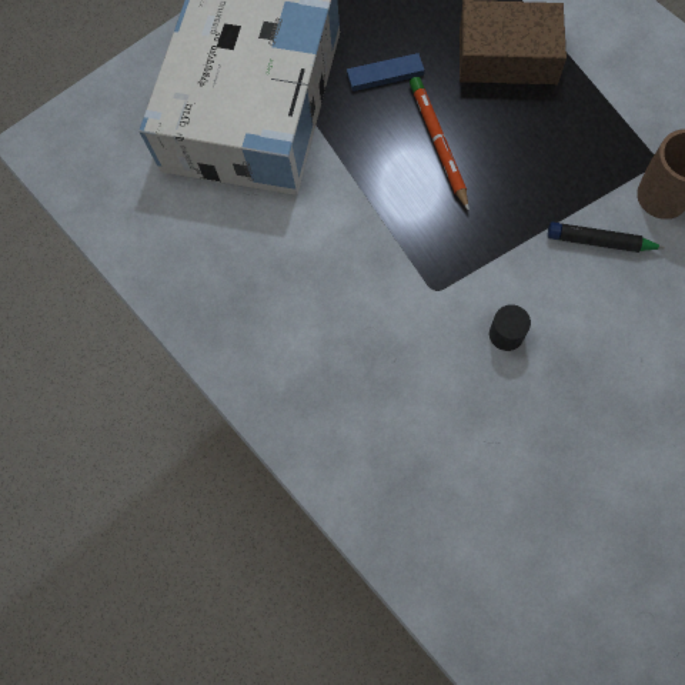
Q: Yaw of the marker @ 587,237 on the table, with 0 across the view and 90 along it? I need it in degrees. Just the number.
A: 11
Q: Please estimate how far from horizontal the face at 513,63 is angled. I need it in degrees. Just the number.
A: 88
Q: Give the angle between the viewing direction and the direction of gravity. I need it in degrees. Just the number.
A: 19
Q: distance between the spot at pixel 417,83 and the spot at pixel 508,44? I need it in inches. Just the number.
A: 3.2
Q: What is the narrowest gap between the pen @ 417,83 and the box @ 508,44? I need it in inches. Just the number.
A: 1.3
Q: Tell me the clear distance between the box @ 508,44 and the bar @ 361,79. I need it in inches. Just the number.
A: 1.2
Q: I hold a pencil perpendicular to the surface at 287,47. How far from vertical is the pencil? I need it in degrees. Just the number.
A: 0
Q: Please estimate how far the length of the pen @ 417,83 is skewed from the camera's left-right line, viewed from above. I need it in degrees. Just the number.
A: 73
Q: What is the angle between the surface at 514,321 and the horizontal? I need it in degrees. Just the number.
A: 0
